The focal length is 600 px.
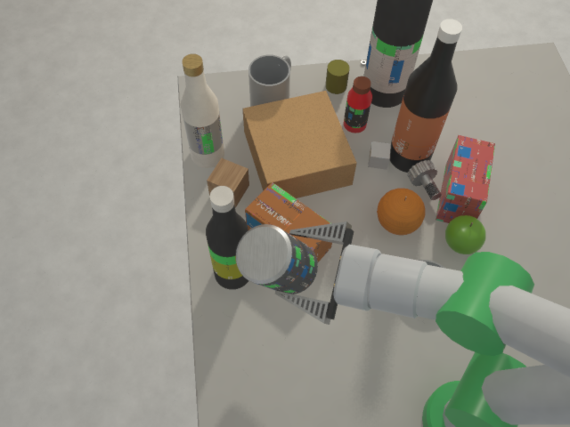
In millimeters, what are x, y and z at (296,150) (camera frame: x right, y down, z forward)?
(19, -105, 1002)

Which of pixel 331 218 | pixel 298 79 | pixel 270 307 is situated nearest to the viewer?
pixel 270 307

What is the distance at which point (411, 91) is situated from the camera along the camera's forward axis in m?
0.914

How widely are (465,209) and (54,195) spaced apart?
4.657 ft

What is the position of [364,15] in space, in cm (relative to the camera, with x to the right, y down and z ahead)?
(31.5, -78.4, 237.9)

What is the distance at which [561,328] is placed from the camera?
1.844ft

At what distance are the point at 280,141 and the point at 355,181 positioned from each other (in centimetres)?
15.3

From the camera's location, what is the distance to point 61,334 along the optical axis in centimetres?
170.6

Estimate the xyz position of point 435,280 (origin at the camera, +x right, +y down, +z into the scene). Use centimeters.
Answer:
(16.9, 7.5, 67.5)

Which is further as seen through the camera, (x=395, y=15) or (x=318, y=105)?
(x=318, y=105)

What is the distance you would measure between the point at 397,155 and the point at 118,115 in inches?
52.87

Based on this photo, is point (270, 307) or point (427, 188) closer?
point (270, 307)

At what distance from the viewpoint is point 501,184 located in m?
1.055

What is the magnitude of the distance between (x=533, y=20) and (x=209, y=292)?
200.9 centimetres

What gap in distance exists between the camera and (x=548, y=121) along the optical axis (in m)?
1.128

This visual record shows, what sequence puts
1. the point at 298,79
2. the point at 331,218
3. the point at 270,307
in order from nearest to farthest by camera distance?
the point at 270,307 < the point at 331,218 < the point at 298,79

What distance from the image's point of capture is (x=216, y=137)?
3.305 ft

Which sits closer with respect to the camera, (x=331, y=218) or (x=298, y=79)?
(x=331, y=218)

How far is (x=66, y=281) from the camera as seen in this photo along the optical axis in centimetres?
178.7

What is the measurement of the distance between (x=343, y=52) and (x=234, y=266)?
158.8 cm

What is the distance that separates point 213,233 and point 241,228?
39 mm

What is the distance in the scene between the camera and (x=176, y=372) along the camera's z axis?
1655 mm

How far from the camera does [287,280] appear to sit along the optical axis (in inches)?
29.17
